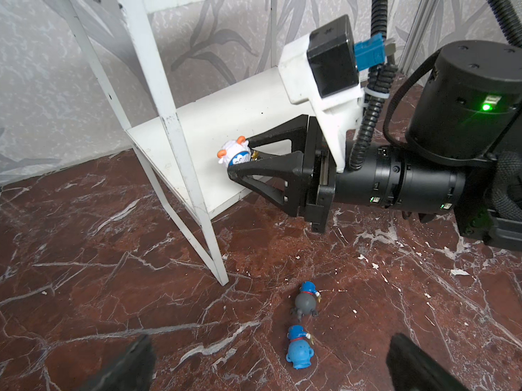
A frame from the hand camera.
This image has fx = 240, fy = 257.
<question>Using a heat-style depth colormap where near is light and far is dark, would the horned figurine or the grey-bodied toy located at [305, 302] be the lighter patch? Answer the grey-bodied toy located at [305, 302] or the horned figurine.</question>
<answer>The horned figurine</answer>
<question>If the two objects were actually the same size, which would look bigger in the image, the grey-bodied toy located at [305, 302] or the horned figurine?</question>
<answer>The horned figurine</answer>
